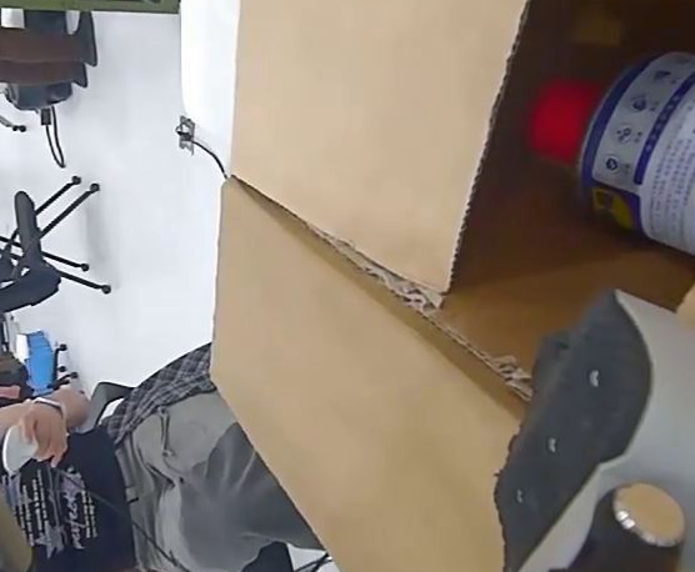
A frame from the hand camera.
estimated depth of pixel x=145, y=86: 2.253 m
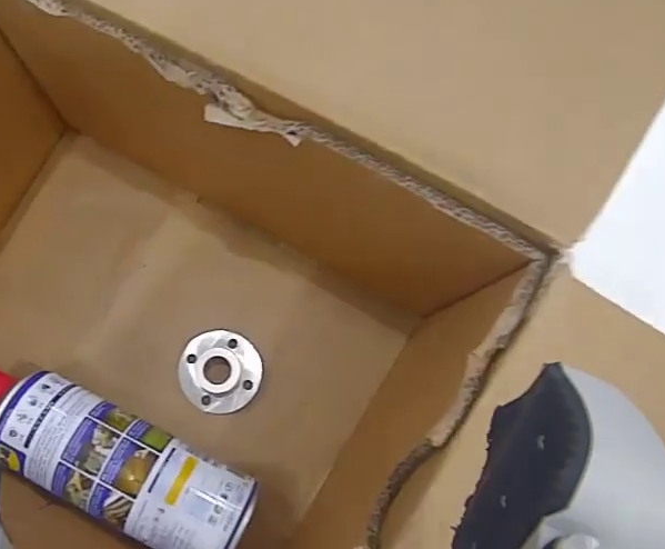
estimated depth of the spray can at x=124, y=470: 0.267 m
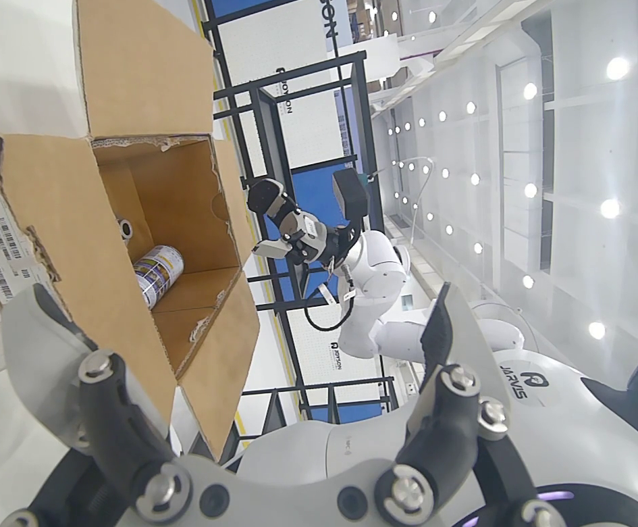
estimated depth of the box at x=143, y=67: 0.274 m
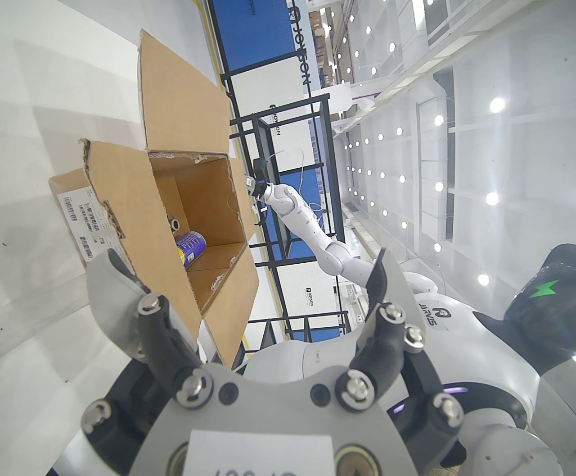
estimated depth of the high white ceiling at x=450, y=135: 4.113 m
